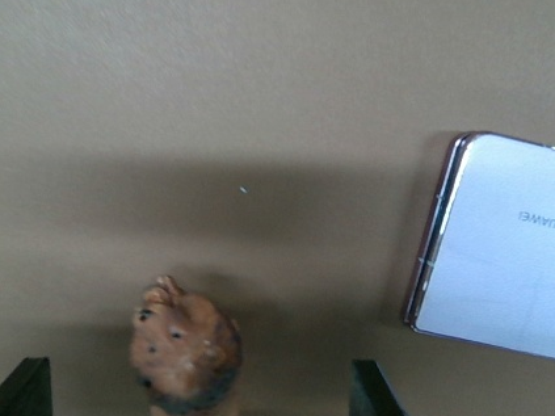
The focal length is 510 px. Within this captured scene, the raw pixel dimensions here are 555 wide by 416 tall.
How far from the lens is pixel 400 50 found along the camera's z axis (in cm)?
20.6

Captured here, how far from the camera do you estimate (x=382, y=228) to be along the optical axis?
22.1 cm

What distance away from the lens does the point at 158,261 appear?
0.210 meters

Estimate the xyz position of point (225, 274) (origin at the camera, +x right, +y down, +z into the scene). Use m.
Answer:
(-0.022, 0.028, 0.216)

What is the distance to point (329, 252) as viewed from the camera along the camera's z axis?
0.220m

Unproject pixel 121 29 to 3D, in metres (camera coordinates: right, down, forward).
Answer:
(-0.060, -0.069, 0.189)

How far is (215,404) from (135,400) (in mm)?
78

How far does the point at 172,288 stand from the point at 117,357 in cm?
4.2

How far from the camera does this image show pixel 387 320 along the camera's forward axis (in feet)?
0.758

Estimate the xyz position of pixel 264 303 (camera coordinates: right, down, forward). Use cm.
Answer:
(-0.6, 4.1, 22.1)

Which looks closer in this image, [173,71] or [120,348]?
[173,71]

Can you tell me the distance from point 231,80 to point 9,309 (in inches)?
5.20

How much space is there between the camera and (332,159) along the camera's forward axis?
21.2 cm

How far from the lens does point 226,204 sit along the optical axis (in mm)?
209

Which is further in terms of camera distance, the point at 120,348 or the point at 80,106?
the point at 120,348

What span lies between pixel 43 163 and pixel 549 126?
210mm

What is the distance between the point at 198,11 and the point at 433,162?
4.50 inches

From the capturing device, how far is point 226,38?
7.68 inches

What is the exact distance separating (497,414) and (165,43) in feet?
0.728

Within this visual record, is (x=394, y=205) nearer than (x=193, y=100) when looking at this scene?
No

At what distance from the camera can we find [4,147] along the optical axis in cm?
19.2
